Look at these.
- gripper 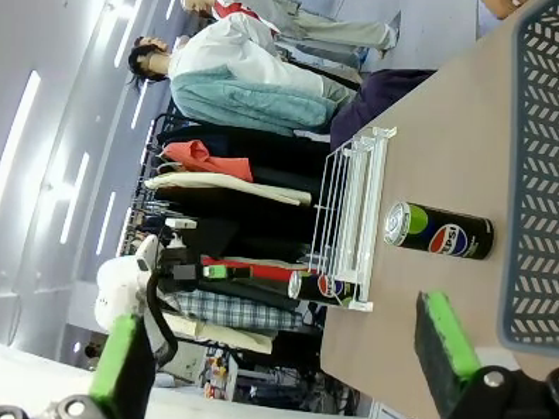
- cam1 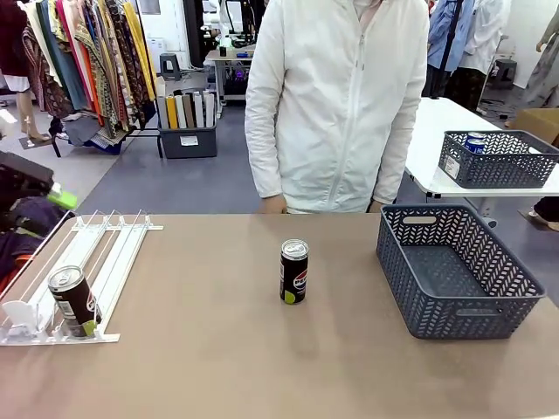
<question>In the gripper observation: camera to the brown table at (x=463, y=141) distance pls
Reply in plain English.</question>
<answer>About 75.4 cm from the camera.</answer>
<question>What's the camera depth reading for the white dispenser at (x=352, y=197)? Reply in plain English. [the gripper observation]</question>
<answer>It's about 116.5 cm away.</answer>
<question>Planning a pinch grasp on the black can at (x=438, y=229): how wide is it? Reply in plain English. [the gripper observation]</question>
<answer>Best guess: 5.4 cm.</answer>
